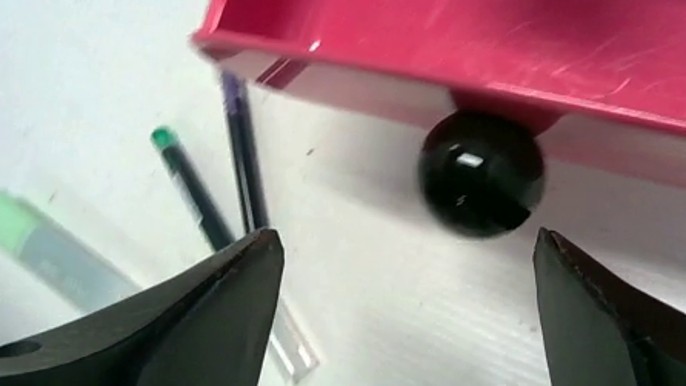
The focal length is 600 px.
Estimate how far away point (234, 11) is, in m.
0.169
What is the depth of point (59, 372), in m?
0.063
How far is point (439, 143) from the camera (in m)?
0.137
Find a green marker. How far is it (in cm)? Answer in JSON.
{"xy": [40, 245], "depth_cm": 29.9}
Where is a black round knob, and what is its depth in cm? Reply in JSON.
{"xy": [482, 165], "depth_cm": 13.2}
